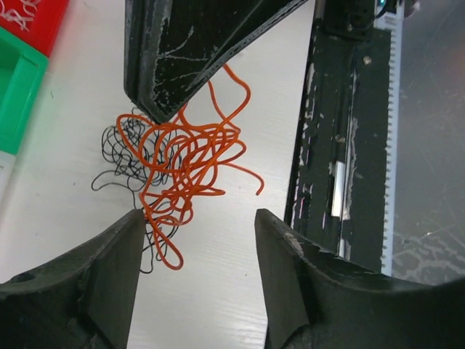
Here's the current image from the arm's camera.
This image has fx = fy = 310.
- How much space is there between your fingertips and the red box at (43,25) in mm?
- 334 mm
